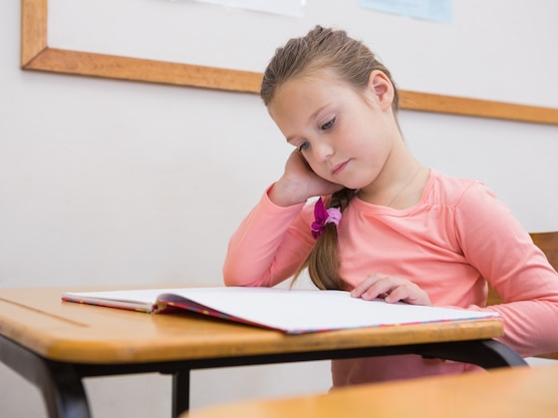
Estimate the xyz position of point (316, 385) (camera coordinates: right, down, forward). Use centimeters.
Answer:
(9, 41, 167)

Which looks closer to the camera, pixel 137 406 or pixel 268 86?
pixel 268 86

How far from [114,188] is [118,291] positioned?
0.50 meters

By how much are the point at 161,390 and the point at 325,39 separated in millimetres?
803

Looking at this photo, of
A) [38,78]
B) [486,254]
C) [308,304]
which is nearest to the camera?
[308,304]

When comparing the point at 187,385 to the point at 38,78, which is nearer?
the point at 187,385

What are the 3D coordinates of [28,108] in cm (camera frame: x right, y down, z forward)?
(-48, -19, 137)

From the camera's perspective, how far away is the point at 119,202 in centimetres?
145

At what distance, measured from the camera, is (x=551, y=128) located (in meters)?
1.91

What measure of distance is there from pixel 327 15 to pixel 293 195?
2.03 ft

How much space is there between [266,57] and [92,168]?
45 centimetres

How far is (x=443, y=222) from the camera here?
1057 mm

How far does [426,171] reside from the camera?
1155mm

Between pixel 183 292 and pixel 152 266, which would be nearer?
pixel 183 292

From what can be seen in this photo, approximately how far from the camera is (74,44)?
4.56 ft

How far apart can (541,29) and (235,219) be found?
996 mm

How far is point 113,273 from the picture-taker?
1450 mm

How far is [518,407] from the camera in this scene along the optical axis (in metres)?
0.38

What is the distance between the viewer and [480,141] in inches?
71.7

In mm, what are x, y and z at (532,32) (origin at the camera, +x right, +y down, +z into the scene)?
(670, -467, 1889)

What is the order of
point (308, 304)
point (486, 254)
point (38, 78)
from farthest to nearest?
point (38, 78), point (486, 254), point (308, 304)

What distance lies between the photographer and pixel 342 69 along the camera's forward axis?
1.12 metres

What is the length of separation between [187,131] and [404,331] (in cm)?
94
